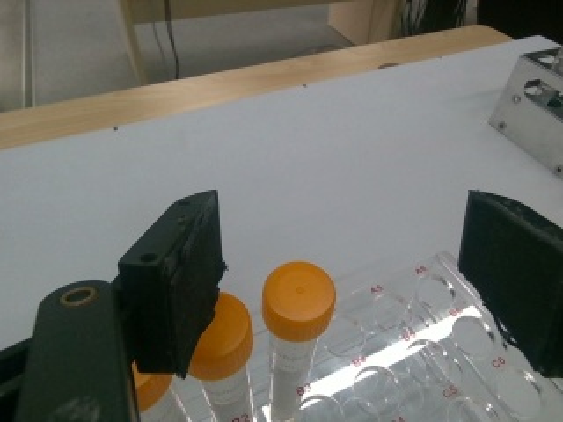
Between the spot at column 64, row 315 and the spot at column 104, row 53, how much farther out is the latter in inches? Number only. 73.7
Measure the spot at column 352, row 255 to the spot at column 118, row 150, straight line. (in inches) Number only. 8.7
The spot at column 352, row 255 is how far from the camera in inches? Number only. 10.4
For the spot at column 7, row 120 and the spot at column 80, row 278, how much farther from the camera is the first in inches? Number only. 6.0
